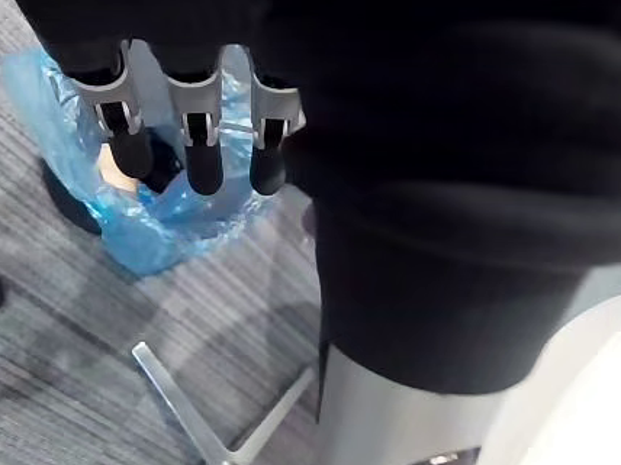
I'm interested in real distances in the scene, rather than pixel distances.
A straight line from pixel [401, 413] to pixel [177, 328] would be 0.648 meters long.
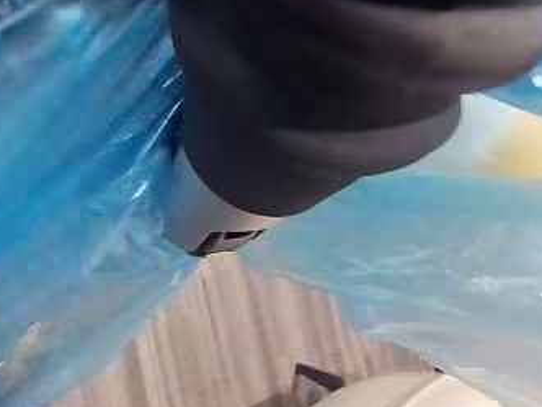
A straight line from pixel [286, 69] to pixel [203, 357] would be 0.880 meters long.
